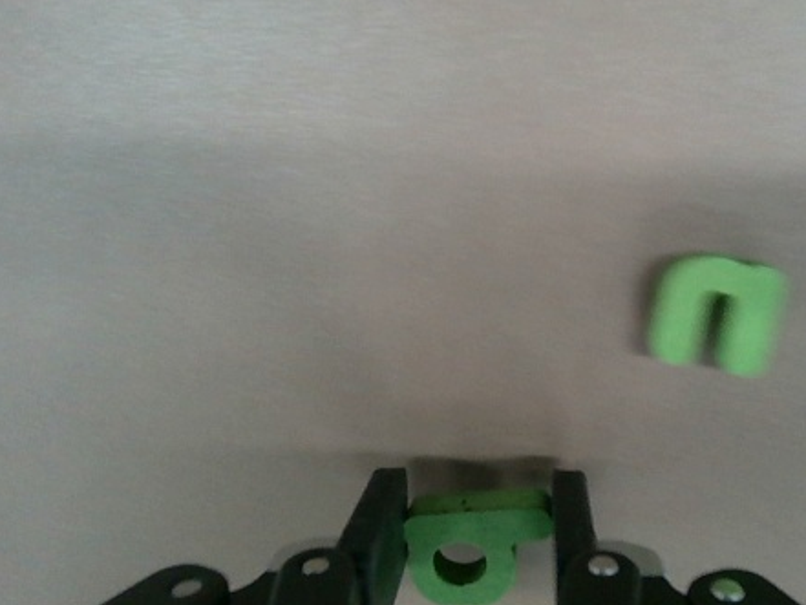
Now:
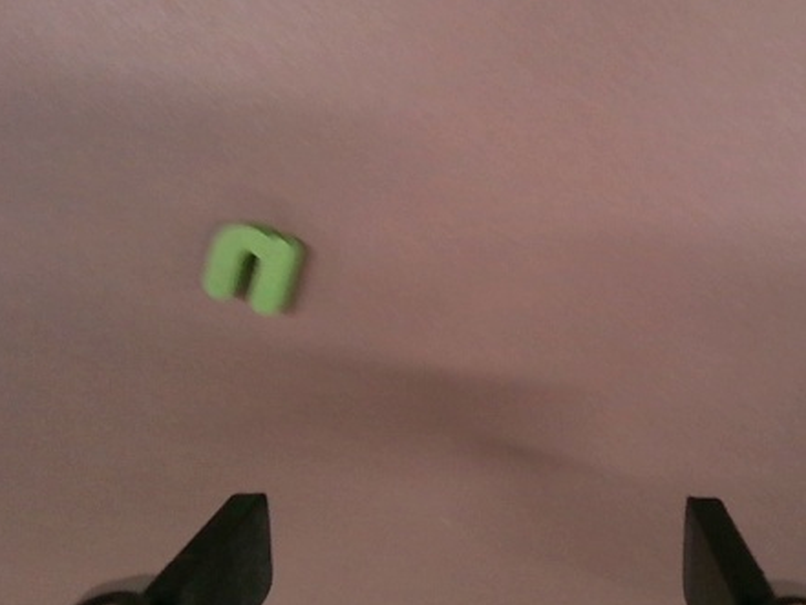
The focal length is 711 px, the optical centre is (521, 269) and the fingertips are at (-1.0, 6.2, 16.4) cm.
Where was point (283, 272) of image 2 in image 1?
[771, 311]
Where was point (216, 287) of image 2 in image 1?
[673, 349]
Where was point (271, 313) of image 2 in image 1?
[759, 372]
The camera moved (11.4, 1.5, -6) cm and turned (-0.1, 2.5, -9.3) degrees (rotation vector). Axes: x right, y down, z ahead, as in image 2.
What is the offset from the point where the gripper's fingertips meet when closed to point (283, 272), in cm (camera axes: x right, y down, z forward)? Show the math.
In image 1: (771, 311)
Lens distortion: small
Without the rotation = (771, 311) rotated by (0.1, -2.5, 9.3) degrees = (727, 346)
Parallax in x = 727 − 283 = 444 px
Pixels from centre = 727 − 521 = 206 px
Depth = (focal length × move right − pixels from centre × move ahead) ÷ parallax = (711 × 11.4 − 206 × (-6)) ÷ 444 = (8105.4 − (-1236)) ÷ 444 = 9341.4 ÷ 444 = 21.0 cm
Right of the camera = (x − centre x) × depth ÷ focal length = (283 − 521) × 21.0 ÷ 711 = -7.0 cm
Down from the camera = (y − centre y) × depth ÷ focal length = (272 − 269) × 21.0 ÷ 711 = 0.1 cm
From the fingertips = (right, down, depth) − fingertips = (-7.0, 0.1, 21.0) − (-1.0, 6.2, 16.4) = (-6.0, -6.1, 4.6) cm
Between the fingers? no
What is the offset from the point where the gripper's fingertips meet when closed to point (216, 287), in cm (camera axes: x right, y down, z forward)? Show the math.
In image 1: (673, 349)
Lens distortion: small
Without the rotation = (673, 349) rotated by (0.1, -2.5, 9.3) degrees = (626, 368)
Parallax in x = 626 − 216 = 410 px
Pixels from centre = 626 − 521 = 105 px
Depth = (focal length × move right − pixels from centre × move ahead) ÷ parallax = (711 × 11.4 − 105 × (-6)) ÷ 410 = (8105.4 − (-630)) ÷ 410 = 8735.4 ÷ 410 = 21.3 cm
Right of the camera = (x − centre x) × depth ÷ focal length = (216 − 521) × 21.3 ÷ 711 = -9.1 cm
Down from the camera = (y − centre y) × depth ÷ focal length = (287 − 269) × 21.3 ÷ 711 = 0.5 cm
From the fingertips = (right, down, depth) − fingertips = (-9.1, 0.5, 21.3) − (-1.0, 6.2, 16.4) = (-8.1, -5.7, 4.9) cm
Between the fingers? no
